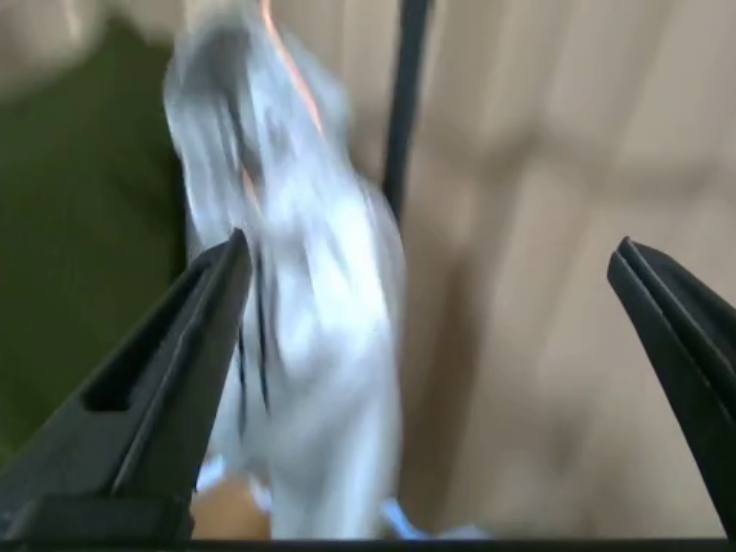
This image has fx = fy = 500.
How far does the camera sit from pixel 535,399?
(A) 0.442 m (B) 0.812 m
B
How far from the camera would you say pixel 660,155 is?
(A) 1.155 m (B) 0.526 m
B
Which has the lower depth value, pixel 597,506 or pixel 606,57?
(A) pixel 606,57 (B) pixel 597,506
A
